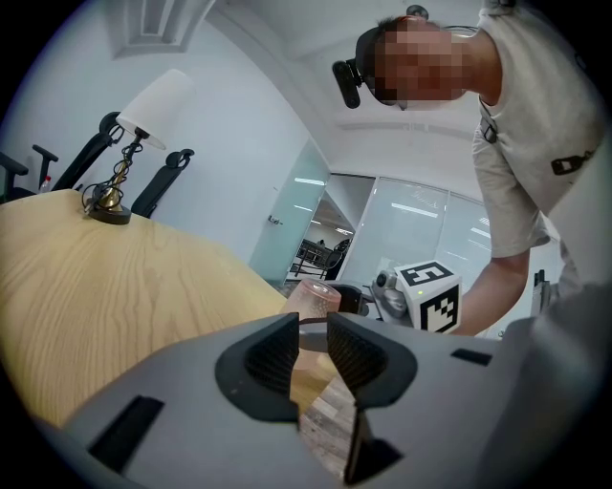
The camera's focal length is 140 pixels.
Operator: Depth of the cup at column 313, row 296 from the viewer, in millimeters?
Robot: 145 mm
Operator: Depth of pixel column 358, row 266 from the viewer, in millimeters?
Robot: 1975 mm
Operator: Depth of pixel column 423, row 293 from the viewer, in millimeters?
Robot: 104 mm
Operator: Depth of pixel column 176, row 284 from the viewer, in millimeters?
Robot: 172 mm
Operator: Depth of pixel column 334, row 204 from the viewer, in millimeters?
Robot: 3469 mm
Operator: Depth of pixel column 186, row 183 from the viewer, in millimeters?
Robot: 1059 mm
